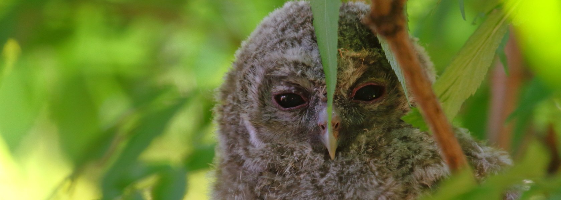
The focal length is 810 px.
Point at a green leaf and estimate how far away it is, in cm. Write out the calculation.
Position in the image: (470, 64)
Endpoints: (443, 110), (503, 13)
Apparent size = √((503 - 443)² + (110 - 13)²) = 114 px
True size ≈ 5.2 cm
Depth = focal length · true size / apparent size = 810 · 5.2 / 114 = 36.9 cm
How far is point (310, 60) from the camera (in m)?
0.470
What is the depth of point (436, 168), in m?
0.446
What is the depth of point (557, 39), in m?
0.340
